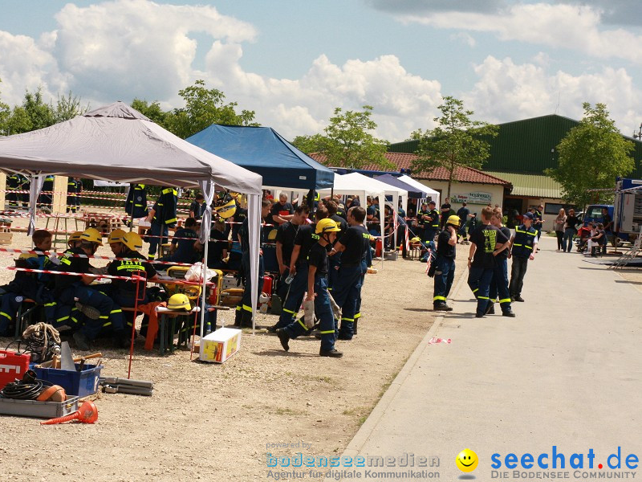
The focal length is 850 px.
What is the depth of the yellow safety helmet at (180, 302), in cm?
1003.1
